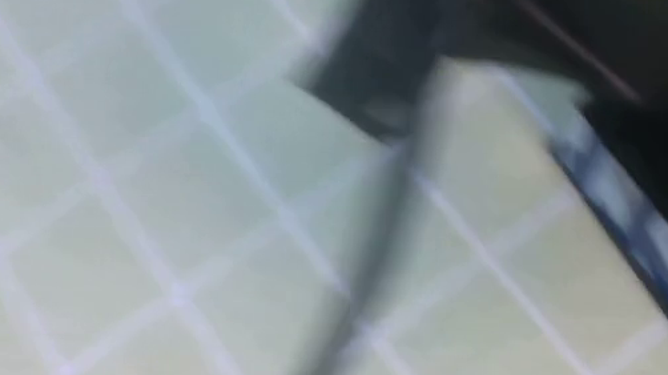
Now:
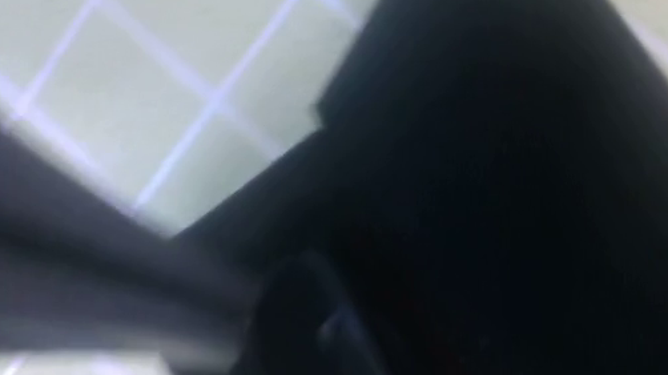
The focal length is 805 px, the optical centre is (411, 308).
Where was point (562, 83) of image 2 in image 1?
out of view
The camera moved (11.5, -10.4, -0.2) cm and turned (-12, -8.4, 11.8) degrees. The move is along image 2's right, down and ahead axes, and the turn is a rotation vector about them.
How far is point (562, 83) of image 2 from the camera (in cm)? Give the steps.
Same point in image 1: out of view, so can't triangulate
Depth by eye ≈ 19.4 cm
